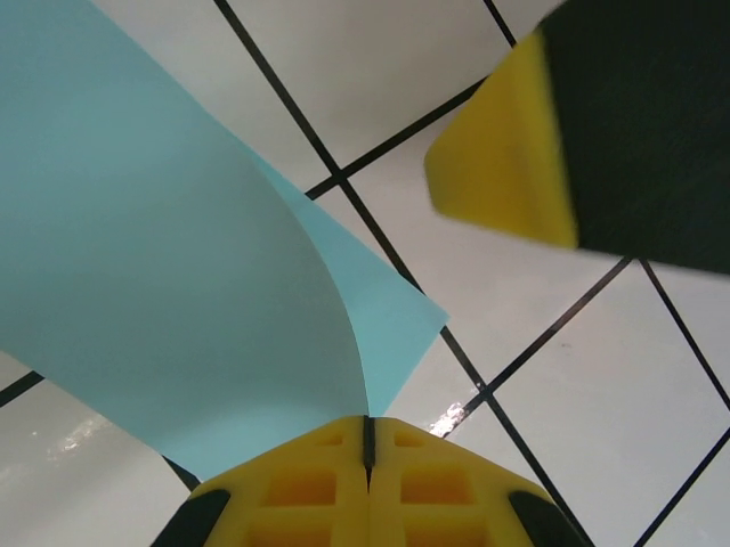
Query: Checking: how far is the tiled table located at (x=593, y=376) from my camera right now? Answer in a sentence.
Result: It's 19.2 cm away.
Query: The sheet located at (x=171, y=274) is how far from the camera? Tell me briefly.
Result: Close to 14.6 cm.
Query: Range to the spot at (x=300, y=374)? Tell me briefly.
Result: Estimated at 15.4 cm.
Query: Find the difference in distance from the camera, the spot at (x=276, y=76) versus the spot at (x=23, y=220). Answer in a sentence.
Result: It's 2.5 cm deeper.
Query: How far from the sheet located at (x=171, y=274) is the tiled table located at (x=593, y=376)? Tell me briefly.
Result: Around 17.3 cm.
